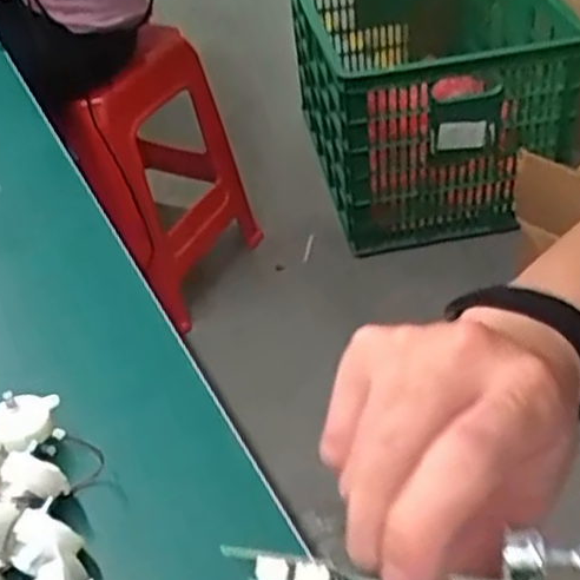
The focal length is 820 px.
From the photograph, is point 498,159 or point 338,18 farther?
point 338,18

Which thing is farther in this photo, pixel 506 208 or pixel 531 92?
pixel 506 208

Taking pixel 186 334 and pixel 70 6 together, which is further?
pixel 186 334

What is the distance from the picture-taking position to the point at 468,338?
0.26 metres

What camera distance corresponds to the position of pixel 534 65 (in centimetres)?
143.9

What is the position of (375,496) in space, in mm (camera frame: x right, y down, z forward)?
(23, 57, 227)

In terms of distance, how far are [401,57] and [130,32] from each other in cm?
97.8

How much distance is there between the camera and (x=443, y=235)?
1657 mm

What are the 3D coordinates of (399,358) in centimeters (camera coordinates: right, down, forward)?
(3.5, 2.2, 26.4)

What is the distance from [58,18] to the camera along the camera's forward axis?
1.19m

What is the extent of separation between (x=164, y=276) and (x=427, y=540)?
53.27 inches

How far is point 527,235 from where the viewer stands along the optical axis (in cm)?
135.2

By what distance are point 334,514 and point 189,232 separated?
0.59m

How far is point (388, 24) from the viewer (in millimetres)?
2007

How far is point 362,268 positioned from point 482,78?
0.46 meters

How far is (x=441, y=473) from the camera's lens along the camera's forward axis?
0.21 metres

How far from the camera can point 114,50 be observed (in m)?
1.29

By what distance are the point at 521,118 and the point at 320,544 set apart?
841 mm

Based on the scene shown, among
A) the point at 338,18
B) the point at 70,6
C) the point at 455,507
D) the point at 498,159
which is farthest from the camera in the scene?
the point at 338,18

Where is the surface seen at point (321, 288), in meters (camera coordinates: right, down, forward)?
(0.064, -0.004, 1.668)

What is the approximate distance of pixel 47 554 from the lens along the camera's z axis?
0.38 meters

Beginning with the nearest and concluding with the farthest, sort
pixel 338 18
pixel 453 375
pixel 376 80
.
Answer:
pixel 453 375 < pixel 376 80 < pixel 338 18

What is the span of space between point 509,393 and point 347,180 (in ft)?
4.45
